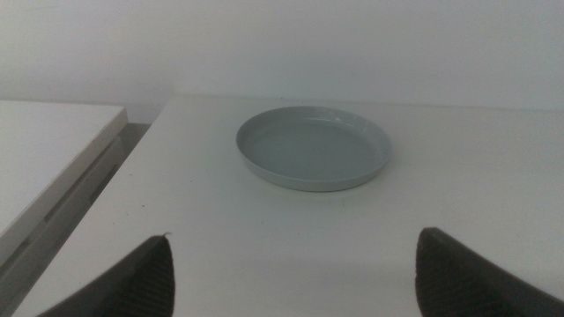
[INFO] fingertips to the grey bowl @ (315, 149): 14.5 inches.
